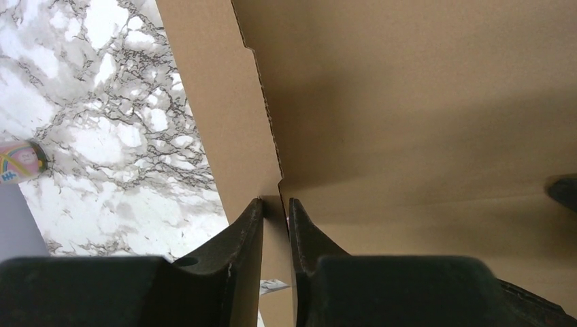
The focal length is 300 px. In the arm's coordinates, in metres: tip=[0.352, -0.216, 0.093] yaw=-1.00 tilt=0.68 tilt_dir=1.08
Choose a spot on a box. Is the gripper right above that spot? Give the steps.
Box: pixel (395, 103)
Spot straight below the gripper: (318, 164)
Error right in the picture ≈ 0.050 m
Error up in the picture ≈ 0.046 m
Picture right, in the arm's axes = (cos(yaw), sin(yaw)) = (cos(-1.00), sin(-1.00)) = (0.540, -0.841)
Picture up, in the arm's axes = (-sin(yaw), cos(yaw)) = (0.841, 0.540)
Move = error right × picture right + error up × picture up = 0.050 × (0.540, -0.841) + 0.046 × (0.841, 0.540) = (0.066, -0.017) m
New position = tip + move = (0.352, -0.216) + (0.066, -0.017) = (0.418, -0.233) m
Distance to move = √(0.066² + (-0.017)²) = 0.068 m
Lined up (within 0.02 m)? 0.068 ≥ 0.02, so no
